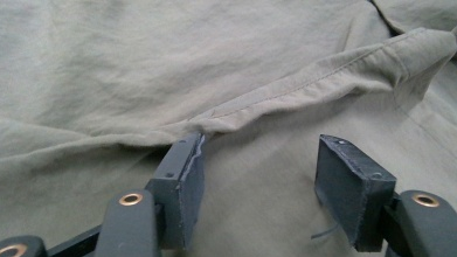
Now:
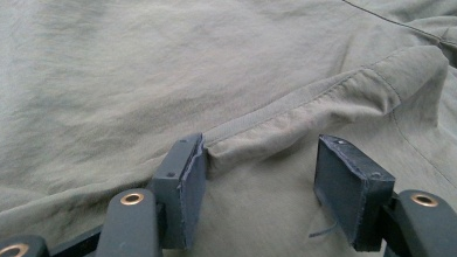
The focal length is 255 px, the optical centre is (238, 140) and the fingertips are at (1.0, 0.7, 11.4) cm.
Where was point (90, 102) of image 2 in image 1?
[123, 64]
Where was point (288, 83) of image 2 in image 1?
[298, 55]
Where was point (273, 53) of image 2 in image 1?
[284, 30]
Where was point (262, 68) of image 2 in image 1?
[274, 42]
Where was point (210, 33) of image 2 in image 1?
[227, 11]
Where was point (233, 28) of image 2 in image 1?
[247, 7]
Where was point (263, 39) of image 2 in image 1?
[274, 17]
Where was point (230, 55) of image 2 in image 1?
[246, 30]
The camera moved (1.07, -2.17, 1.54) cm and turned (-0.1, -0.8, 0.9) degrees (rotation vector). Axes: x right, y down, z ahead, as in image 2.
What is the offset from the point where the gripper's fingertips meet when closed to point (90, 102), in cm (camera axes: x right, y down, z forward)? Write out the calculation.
Same point in image 1: (123, 64)
Lens distortion: small
Without the rotation = (123, 64) rotated by (0.1, 0.8, -0.9) degrees = (126, 66)
Shift in x = 126 - 90 = 36 px
Pixels from centre = 126 - 238 = -112 px
Depth = (focal length · move right - pixels from centre · move ahead) / shift = (255 · 1.07 - (-112) · 1.54) / 36 = (272.85 - (-172.48)) / 36 = 445.33 / 36 = 12.4 cm
Right of the camera = (x - centre x) · depth / focal length = (90 - 238) · 12.4 / 255 = -7.2 cm
Down from the camera = (y - centre y) · depth / focal length = (102 - 140) · 12.4 / 255 = -1.8 cm
From the fingertips = (right, down, depth) - fingertips = (-7.2, -1.8, 12.4) - (1.0, 0.7, 11.4) = (-8.2, -2.5, 1.0) cm
Would closing now pinch that exact spot? no
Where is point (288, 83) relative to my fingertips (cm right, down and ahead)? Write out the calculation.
Same point in image 1: (298, 55)
Lens distortion: small
Without the rotation = (298, 55) rotated by (0.1, 0.8, -0.9) degrees = (300, 53)
Shift in y = 53 - 83 = -30 px
Pixels from centre = 53 - 140 = -87 px
Depth = (focal length · move down - pixels from centre · move ahead) / shift = (255 · (-2.17) - (-87) · 1.54) / (-30) = (-553.35 - (-133.98)) / (-30) = -419.37 / (-30) = 14.0 cm
Right of the camera = (x - centre x) · depth / focal length = (288 - 238) · 14.0 / 255 = 2.7 cm
Down from the camera = (y - centre y) · depth / focal length = (83 - 140) · 14.0 / 255 = -3.1 cm
From the fingertips = (right, down, depth) - fingertips = (2.7, -3.1, 14.0) - (1.0, 0.7, 11.4) = (1.7, -3.8, 2.6) cm
Would closing now pinch that exact spot? no
